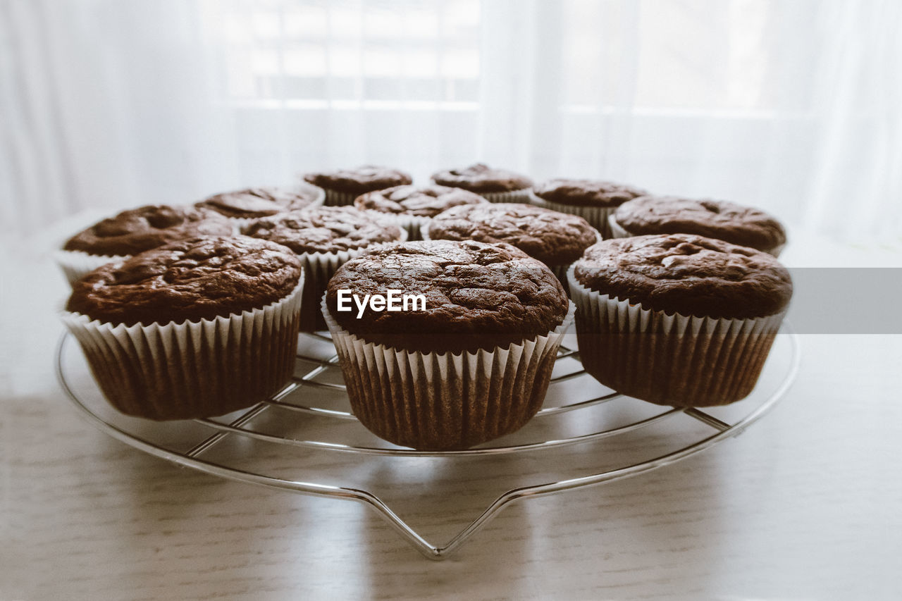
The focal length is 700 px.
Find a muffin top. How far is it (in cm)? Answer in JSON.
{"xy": [451, 296], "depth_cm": 20.7}
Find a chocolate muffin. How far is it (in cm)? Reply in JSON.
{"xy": [447, 339], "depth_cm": 19.3}
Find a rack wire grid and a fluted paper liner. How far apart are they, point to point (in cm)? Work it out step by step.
Rack wire grid: pixel (429, 480), depth ≈ 19.7 cm
Fluted paper liner: pixel (445, 387), depth ≈ 19.9 cm
Offset across the image ≈ 2.6 cm
Depth offset = 19.9 - 19.7 = 0.2 cm
Total distance = sqrt(offset across the image^2 + depth offset^2) = sqrt(2.6^2 + 0.2^2) = 2.6 cm
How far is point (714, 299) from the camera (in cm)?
22.0
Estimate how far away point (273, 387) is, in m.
0.236
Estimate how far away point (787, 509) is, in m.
0.188
